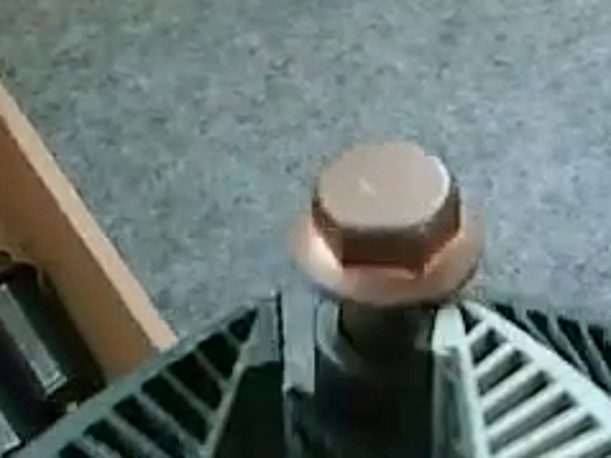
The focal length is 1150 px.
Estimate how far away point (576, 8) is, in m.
0.396
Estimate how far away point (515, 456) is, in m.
0.095
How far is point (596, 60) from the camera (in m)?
0.381
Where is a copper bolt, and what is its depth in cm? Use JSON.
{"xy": [384, 239], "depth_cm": 11.1}
